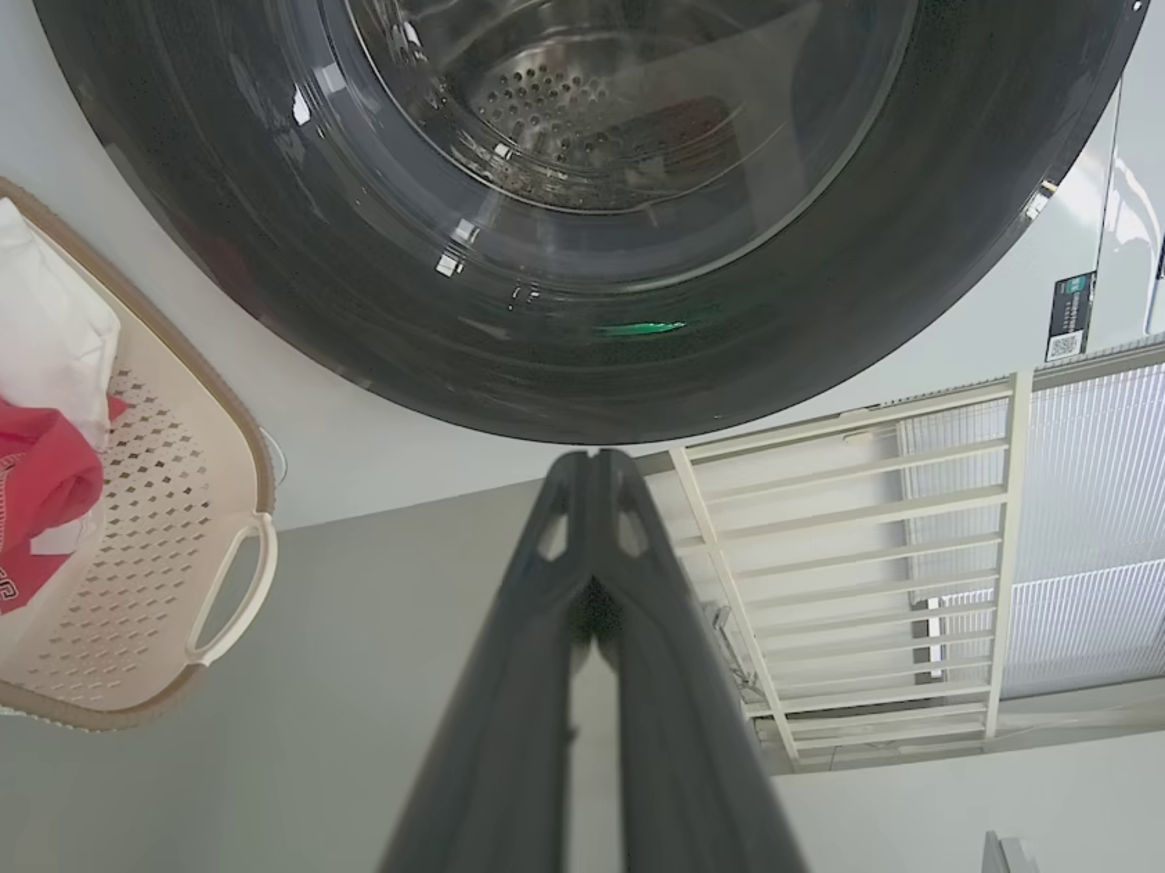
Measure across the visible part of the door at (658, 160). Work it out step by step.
Physical size: about 49.6 cm
Edges: (114, 160), (1075, 160)
Size in the image = 1075 - 114 = 961 px
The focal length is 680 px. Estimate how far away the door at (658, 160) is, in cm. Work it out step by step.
Depth = focal length * physical size / size in the image = 680 * 49.6 / 961 = 35.1 cm
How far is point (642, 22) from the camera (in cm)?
36.3
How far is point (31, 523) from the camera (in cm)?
30.3
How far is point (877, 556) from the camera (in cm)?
210.8
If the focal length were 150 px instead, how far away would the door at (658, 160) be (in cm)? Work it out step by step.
Depth = focal length * physical size / size in the image = 150 * 49.6 / 961 = 7.7 cm
